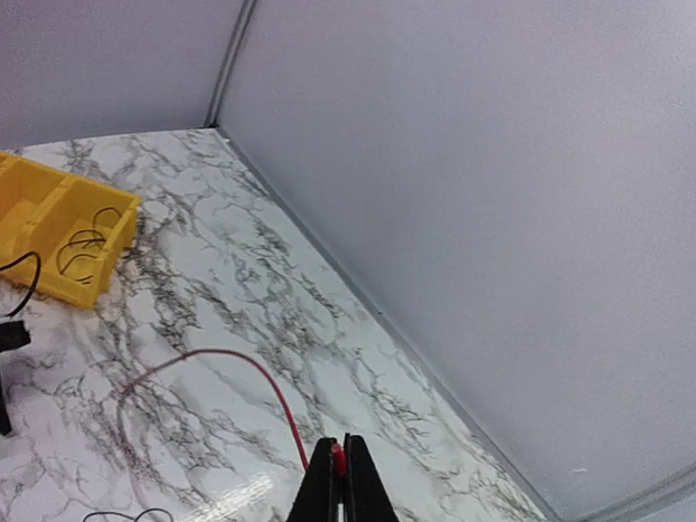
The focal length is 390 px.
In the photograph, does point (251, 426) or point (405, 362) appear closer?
point (251, 426)

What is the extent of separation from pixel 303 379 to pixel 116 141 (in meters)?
0.62

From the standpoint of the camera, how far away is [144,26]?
2.031ft

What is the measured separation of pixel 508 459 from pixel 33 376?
69.6 centimetres

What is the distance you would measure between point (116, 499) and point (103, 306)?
0.25 meters

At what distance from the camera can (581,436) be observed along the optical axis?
0.46 metres

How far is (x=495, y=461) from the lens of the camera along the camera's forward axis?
536 mm

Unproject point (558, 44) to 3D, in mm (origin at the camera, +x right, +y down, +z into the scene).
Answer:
(265, -269, 380)

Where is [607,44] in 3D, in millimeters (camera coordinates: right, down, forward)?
(313, -258, 339)

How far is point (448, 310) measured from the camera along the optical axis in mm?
587

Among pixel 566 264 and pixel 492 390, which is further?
pixel 492 390

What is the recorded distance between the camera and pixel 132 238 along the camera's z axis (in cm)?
51.3

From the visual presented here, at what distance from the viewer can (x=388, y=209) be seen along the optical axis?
621 millimetres

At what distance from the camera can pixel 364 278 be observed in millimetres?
689

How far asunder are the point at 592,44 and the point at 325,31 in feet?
1.50

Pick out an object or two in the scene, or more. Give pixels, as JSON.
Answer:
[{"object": "red cable", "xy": [264, 373]}]

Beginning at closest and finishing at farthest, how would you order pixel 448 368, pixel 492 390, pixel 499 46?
pixel 499 46
pixel 492 390
pixel 448 368

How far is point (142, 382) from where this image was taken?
399 mm
